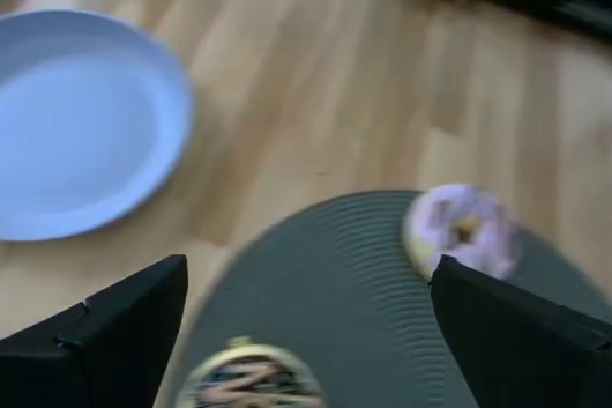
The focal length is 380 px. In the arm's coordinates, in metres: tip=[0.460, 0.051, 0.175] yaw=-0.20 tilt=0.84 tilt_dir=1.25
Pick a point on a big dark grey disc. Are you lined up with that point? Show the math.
Big dark grey disc: pixel (320, 292)
Going straight down, the gripper lands at: (268, 344)
Gap right in the picture ~ 0.040 m
Gap up in the picture ~ 0.039 m
Picture right, in the arm's axes = (cos(yaw), sin(yaw)) = (cos(-0.20), sin(-0.20)) = (0.980, -0.199)
Picture up, in the arm's axes = (-sin(yaw), cos(yaw)) = (0.199, 0.980)
Move = gap right * picture right + gap up * picture up = 0.040 * (0.980, -0.199) + 0.039 * (0.199, 0.980) = (0.047, 0.030) m
Target = tip + move = (0.460, 0.051) + (0.047, 0.030) = (0.507, 0.081) m
Distance to move = sqrt(0.047**2 + 0.030**2) = 0.056 m
Lined up (within 0.02 m)? 0.056 >= 0.02, so no
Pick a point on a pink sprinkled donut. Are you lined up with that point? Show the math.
Pink sprinkled donut: pixel (459, 225)
Going straight down, the gripper lands at: (268, 344)
Gap right in the picture ~ 0.139 m
Gap up in the picture ~ 0.083 m
Picture right, in the arm's axes = (cos(yaw), sin(yaw)) = (cos(-0.20), sin(-0.20)) = (0.980, -0.199)
Picture up, in the arm's axes = (-sin(yaw), cos(yaw)) = (0.199, 0.980)
Move = gap right * picture right + gap up * picture up = 0.139 * (0.980, -0.199) + 0.083 * (0.199, 0.980) = (0.153, 0.054) m
Target = tip + move = (0.460, 0.051) + (0.153, 0.054) = (0.613, 0.105) m
Distance to move = sqrt(0.153**2 + 0.054**2) = 0.162 m
Lined up (within 0.02 m)? 0.162 >= 0.02, so no
